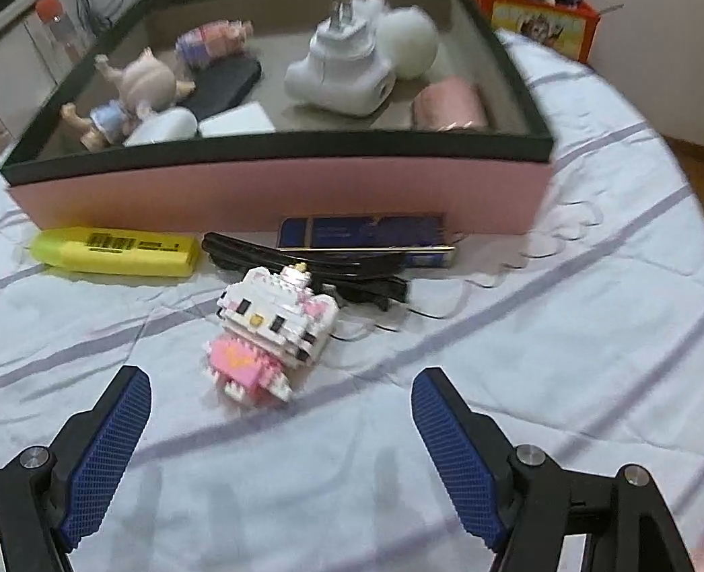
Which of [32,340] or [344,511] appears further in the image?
[32,340]

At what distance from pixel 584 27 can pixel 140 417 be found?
1.13 m

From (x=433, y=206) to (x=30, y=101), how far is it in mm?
1132

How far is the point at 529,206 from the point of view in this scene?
0.18 m

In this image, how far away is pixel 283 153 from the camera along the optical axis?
16.1 cm

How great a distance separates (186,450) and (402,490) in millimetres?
84

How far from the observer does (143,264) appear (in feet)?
0.60

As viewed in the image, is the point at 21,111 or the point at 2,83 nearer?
the point at 2,83

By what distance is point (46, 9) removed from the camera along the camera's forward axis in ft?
2.11

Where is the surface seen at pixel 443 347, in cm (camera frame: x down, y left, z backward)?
(2.5, -3.8, -16.7)

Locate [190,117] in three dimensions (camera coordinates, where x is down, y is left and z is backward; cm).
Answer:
(-9.1, 8.4, -19.7)

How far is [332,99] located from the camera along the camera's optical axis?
0.22m

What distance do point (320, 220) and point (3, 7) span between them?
1.17 metres

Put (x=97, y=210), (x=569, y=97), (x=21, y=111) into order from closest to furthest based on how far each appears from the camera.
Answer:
(x=97, y=210) → (x=569, y=97) → (x=21, y=111)

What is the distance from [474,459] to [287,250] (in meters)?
0.12

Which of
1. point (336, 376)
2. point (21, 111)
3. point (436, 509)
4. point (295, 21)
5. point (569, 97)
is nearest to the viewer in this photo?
point (436, 509)

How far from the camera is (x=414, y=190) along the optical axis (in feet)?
0.58

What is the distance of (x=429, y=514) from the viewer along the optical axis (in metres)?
0.13

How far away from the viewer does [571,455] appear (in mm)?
140

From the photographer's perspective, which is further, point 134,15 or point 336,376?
point 134,15

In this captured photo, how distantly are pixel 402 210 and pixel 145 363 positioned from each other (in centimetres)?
13.5

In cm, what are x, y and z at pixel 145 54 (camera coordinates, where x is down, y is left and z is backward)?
(-16.0, 13.6, -22.6)

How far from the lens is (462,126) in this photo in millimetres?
179
